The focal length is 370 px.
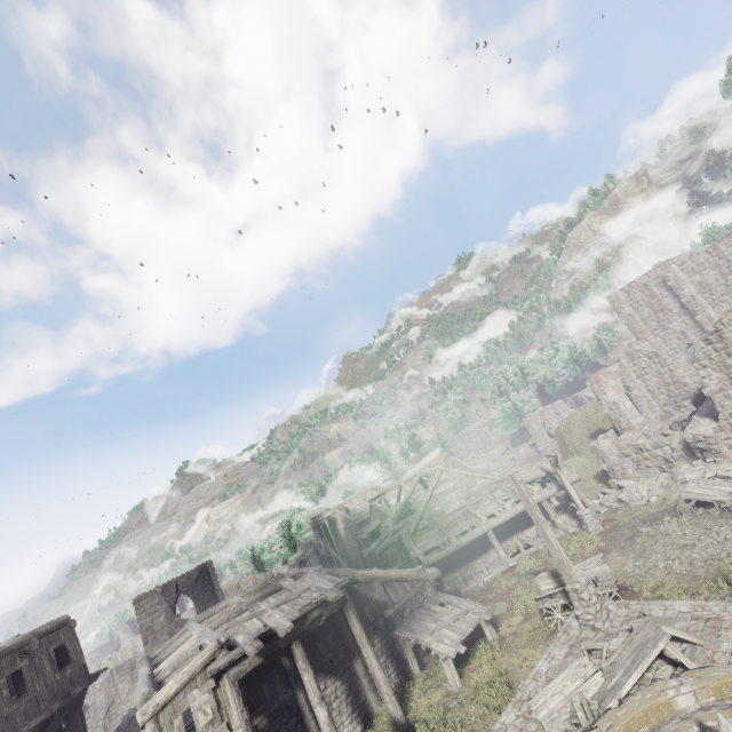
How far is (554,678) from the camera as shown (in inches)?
384

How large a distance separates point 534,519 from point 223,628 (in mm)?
11833

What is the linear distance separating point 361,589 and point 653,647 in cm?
1164

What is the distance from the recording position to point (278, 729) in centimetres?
1305

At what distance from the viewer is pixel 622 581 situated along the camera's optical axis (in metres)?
15.1

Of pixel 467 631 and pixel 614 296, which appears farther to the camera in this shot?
pixel 614 296

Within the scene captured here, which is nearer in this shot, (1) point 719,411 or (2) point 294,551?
(1) point 719,411

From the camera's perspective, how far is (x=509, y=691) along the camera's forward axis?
39.2 ft

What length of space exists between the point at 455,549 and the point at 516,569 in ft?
11.3

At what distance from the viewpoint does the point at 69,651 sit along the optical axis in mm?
16875

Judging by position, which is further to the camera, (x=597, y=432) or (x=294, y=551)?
(x=294, y=551)

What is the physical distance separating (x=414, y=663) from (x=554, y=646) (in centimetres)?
743

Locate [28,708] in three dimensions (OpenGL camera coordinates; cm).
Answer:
(-1315, -1333, -1424)

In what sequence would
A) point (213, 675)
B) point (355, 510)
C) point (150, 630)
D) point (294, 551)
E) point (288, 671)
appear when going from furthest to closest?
point (294, 551) → point (355, 510) → point (150, 630) → point (288, 671) → point (213, 675)

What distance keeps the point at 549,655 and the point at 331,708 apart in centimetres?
887

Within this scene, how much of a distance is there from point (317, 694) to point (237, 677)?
2791 mm

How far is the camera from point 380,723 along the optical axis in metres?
13.9

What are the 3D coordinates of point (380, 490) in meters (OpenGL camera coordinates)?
(2.46, -21.34, -62.94)

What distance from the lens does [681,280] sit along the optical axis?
34531 mm

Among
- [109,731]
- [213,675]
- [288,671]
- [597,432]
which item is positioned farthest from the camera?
[109,731]

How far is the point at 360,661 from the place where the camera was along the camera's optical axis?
1514cm

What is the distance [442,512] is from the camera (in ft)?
82.4

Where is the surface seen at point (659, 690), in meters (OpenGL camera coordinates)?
(5.71, -6.32, -7.13)
